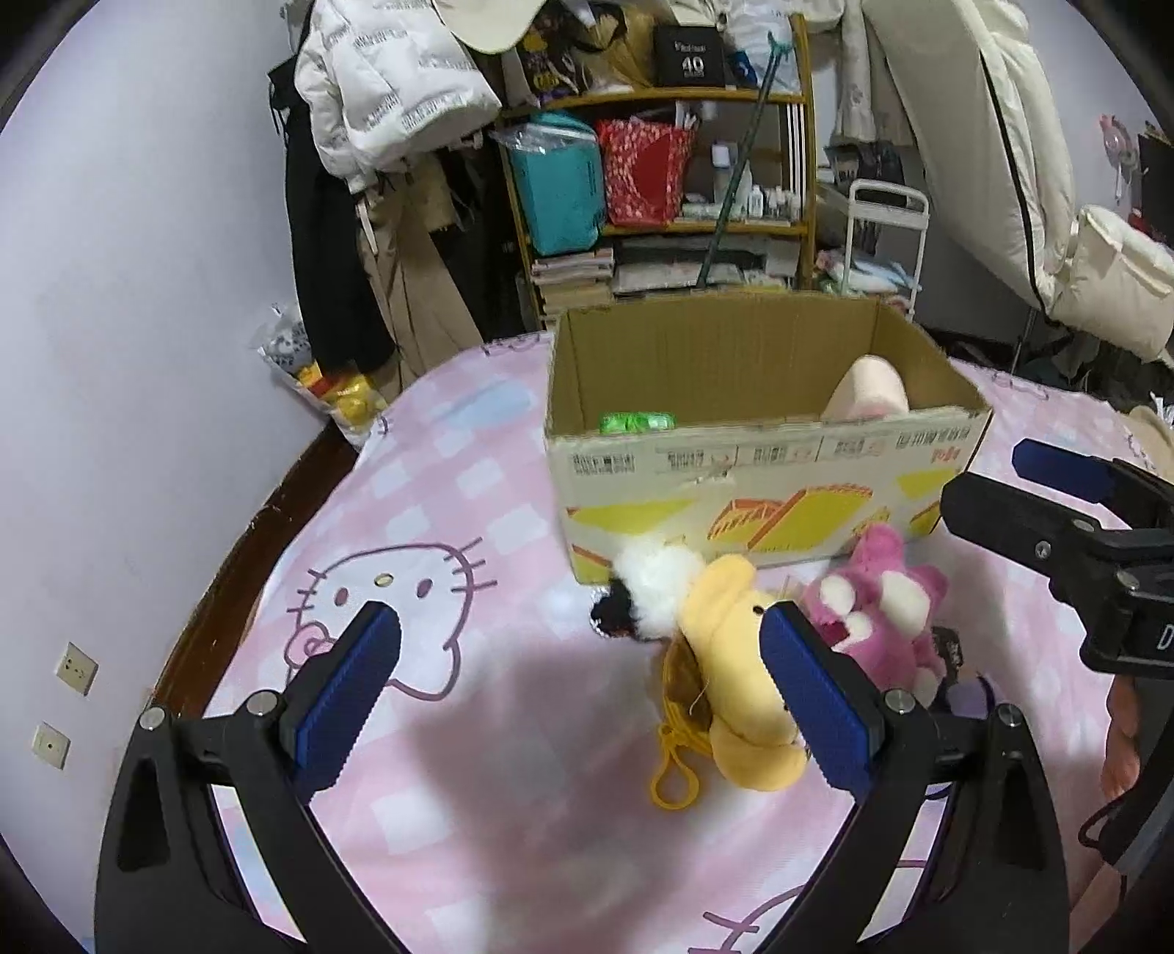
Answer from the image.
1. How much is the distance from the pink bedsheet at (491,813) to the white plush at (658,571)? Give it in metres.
It comes to 0.150 metres.
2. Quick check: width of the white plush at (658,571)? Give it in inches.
It's about 1.5 inches across.
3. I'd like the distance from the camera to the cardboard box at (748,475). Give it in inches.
About 7.8 inches.
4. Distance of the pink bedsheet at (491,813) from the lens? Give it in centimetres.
I'd say 17.6 centimetres.
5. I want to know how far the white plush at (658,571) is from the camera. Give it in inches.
It's about 8.4 inches away.
